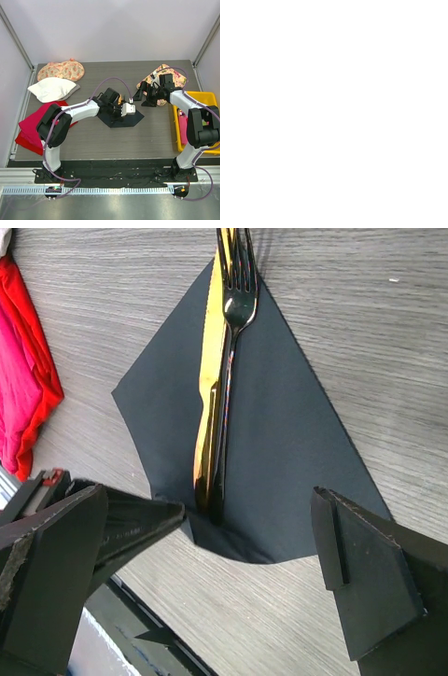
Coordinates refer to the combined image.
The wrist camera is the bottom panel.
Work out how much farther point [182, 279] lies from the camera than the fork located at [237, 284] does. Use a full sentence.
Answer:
The additional distance from the camera to point [182, 279], beyond the fork located at [237, 284], is 3.6cm.
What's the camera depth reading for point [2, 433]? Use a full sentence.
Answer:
The camera sees point [2, 433] at a depth of 57.7cm.
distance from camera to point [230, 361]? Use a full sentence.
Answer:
Along the camera's viewing axis, point [230, 361] is 24.1cm out.
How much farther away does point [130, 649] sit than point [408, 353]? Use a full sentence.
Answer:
Behind point [408, 353], at a greater camera distance, sits point [130, 649], by 34.0cm.
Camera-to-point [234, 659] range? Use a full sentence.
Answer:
The distance between the lens and point [234, 659] is 34.1cm.
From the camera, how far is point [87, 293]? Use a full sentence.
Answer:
Point [87, 293] sits 34.1cm from the camera.
